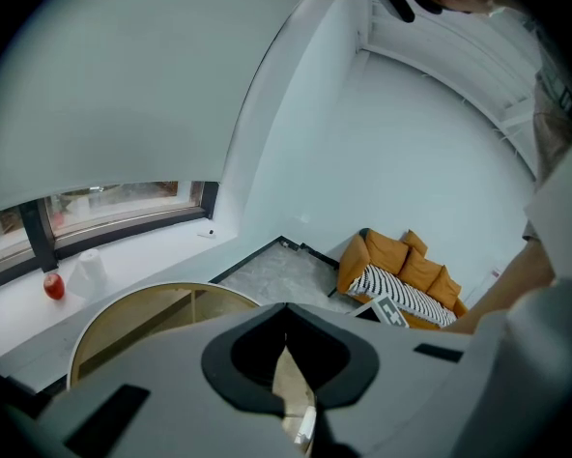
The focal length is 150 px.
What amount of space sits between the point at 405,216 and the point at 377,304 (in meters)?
1.731

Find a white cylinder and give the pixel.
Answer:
(89, 269)

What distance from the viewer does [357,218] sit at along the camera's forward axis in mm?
1561

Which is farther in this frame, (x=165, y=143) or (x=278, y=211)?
(x=278, y=211)

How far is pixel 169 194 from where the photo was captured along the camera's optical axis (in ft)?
2.947

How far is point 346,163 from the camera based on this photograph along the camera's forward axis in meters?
1.458

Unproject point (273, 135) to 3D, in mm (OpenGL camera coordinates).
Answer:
(-64, 507, -719)

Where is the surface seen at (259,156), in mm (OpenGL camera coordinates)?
(-140, 388, -726)

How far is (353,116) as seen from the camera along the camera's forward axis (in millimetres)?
1296

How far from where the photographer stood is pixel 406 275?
4.125ft

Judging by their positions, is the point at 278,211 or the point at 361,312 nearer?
the point at 361,312

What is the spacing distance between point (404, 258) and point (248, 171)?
5.538 ft

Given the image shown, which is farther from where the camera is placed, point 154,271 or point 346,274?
point 346,274

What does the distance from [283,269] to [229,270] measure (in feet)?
1.840

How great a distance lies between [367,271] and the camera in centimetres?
113.9

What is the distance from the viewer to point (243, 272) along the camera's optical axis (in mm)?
1171

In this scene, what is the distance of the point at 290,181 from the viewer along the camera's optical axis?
1.221 m

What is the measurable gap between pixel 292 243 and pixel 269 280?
2.385 feet
